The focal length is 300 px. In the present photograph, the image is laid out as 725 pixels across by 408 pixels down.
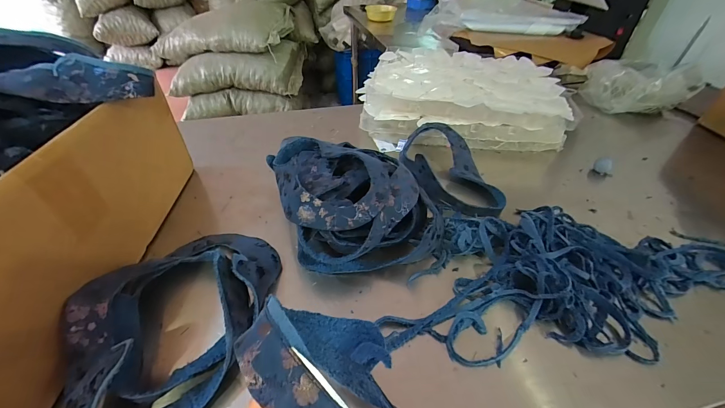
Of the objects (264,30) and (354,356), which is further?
(264,30)

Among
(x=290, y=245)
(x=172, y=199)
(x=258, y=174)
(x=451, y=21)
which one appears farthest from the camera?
(x=451, y=21)

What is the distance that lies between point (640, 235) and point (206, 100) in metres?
2.62

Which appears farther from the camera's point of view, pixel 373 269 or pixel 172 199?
pixel 172 199

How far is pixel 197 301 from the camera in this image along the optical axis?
0.43 metres

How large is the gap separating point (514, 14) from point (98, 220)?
1.27 metres

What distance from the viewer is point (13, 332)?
274 millimetres

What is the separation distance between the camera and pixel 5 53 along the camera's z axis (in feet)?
1.33

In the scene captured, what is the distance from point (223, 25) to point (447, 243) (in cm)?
239.6

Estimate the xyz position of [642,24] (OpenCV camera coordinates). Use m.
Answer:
(1.063, -0.680, 1.158)

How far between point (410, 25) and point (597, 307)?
2225 mm

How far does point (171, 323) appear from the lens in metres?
0.40

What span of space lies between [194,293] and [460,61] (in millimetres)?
876

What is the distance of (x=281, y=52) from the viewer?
2.25 metres

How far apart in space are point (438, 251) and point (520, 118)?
38.8 centimetres

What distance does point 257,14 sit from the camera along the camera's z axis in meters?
2.04

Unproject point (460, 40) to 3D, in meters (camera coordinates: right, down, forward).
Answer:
(0.357, -0.595, 1.109)

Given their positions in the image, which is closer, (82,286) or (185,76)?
(82,286)

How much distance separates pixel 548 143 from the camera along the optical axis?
2.339 ft

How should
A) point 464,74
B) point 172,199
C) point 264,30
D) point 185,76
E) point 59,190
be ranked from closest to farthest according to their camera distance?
point 59,190
point 172,199
point 464,74
point 264,30
point 185,76

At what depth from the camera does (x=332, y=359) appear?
30.2 centimetres

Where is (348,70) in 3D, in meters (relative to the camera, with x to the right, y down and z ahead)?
(-0.121, -1.146, 2.622)

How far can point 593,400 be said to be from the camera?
17.23 inches
